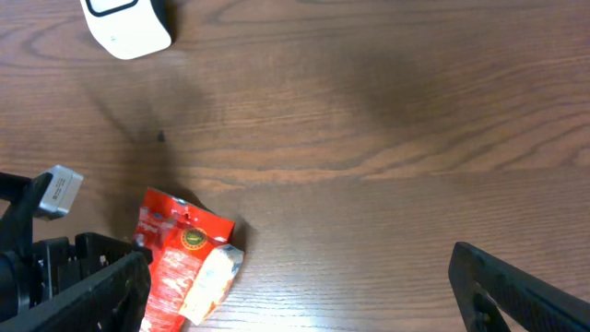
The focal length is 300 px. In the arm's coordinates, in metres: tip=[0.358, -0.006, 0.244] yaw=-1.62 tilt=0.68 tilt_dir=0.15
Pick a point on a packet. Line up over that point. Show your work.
Packet: at (175, 244)
Spot straight below the gripper: (328, 248)
Error right in the picture ≈ -0.169 m
Error up in the picture ≈ 0.003 m
Picture right, in the arm's axes = (cos(yaw), sin(yaw)) = (cos(-1.62), sin(-1.62)) = (-0.049, -0.999)
Picture up, in the arm's axes = (-sin(yaw), cos(yaw)) = (0.999, -0.049)
Move = error right × picture right + error up × picture up = -0.169 × (-0.049, -0.999) + 0.003 × (0.999, -0.049) = (0.011, 0.169) m
Goal = tip + move = (0.358, -0.006) + (0.011, 0.169) = (0.369, 0.163) m
Length of the move = √(0.011² + 0.169²) = 0.169 m
Lined up before moving (within 0.02 m)? 0.169 ≥ 0.02, so no
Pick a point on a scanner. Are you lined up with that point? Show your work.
Scanner: at (124, 26)
Spot straight below the gripper: (328, 248)
Error right in the picture ≈ -0.245 m
Error up in the picture ≈ 0.268 m
Picture right, in the arm's axes = (cos(yaw), sin(yaw)) = (cos(-1.62), sin(-1.62)) = (-0.049, -0.999)
Picture up, in the arm's axes = (-sin(yaw), cos(yaw)) = (0.999, -0.049)
Move = error right × picture right + error up × picture up = -0.245 × (-0.049, -0.999) + 0.268 × (0.999, -0.049) = (0.280, 0.232) m
Goal = tip + move = (0.358, -0.006) + (0.280, 0.232) = (0.638, 0.226) m
Length of the move = √(0.280² + 0.232²) = 0.364 m
Lined up (within 0.02 m)? 0.364 ≥ 0.02, so no
